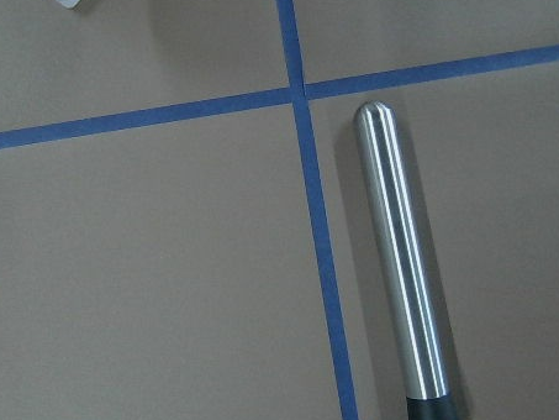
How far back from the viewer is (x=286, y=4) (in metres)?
0.351

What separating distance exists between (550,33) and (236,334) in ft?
0.869

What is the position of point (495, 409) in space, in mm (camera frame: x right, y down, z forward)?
(132, 122, 352)

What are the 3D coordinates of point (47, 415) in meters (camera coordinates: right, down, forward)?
(-0.141, 0.125, 0.341)

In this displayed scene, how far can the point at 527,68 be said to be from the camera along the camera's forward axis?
357 mm

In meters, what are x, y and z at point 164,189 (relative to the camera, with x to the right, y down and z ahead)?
(-0.070, -0.012, 0.346)

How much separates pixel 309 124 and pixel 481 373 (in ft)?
0.606

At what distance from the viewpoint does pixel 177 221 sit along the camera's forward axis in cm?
34.6

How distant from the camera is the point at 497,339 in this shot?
35.3cm

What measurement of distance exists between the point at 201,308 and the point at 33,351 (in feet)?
0.345

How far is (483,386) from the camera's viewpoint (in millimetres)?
352

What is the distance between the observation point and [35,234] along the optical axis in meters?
0.343

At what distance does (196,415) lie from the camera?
34.5 cm

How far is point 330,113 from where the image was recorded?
351mm

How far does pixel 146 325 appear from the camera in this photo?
34.5 cm

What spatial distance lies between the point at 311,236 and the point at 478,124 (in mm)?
122

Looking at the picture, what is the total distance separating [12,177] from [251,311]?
0.166 metres

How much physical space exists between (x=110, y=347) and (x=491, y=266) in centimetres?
23.7
